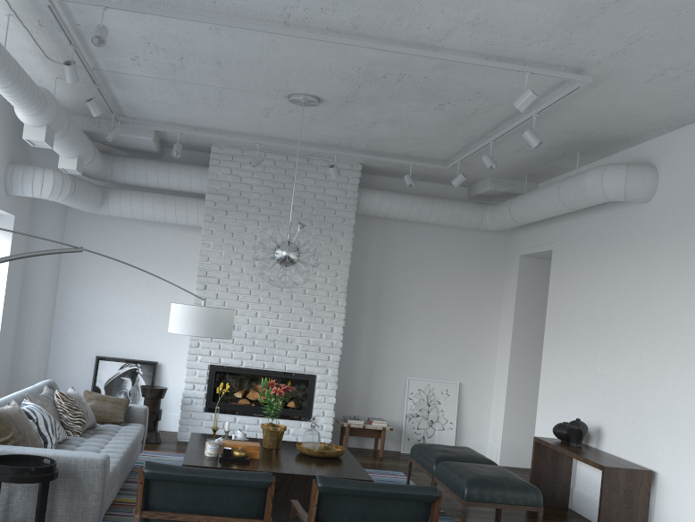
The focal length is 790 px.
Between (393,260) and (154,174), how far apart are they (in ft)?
9.59

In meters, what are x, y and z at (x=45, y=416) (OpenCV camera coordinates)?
(-2.07, 1.07, 5.36)

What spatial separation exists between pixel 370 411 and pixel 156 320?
2.70 metres

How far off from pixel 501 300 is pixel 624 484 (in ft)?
13.1

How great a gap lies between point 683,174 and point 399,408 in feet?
14.8

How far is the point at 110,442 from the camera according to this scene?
226 inches

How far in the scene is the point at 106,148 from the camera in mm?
8703

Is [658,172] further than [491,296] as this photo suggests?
No

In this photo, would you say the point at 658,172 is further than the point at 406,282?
No

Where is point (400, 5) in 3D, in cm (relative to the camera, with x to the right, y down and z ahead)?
(29, -140, 439)

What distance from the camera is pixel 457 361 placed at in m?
9.50

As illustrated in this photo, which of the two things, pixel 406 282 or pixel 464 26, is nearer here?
pixel 464 26

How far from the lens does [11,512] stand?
440cm

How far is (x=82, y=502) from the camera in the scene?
4.46m

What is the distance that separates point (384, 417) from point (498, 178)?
3068 mm

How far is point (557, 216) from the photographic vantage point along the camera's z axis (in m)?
8.29

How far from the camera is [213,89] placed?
21.3 ft

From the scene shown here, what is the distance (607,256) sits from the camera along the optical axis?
279 inches

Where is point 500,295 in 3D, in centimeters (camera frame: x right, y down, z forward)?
(185, 42, 962)

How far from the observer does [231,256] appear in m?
8.57

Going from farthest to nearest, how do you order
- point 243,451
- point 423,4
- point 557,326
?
point 557,326
point 243,451
point 423,4

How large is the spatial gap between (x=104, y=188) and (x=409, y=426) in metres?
4.40

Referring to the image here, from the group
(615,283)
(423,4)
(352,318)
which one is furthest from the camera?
(352,318)
